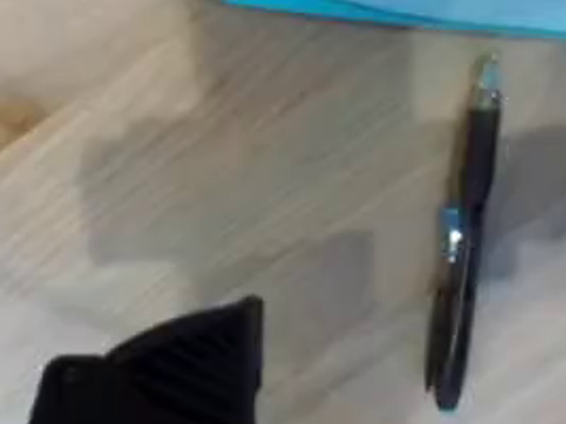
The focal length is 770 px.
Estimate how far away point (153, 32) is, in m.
0.261
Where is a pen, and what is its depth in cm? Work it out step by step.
Pixel: (467, 204)
Edges: (437, 404), (489, 59)
Apparent span = sqrt((489 - 437)^2 + (404 - 59)^2) = 349 px
Real span ≈ 13.8 cm
Depth = focal length * real span / apparent span = 770 * 13.8 / 349 = 30.4 cm
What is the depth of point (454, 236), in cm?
29.6
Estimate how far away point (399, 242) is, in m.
0.301
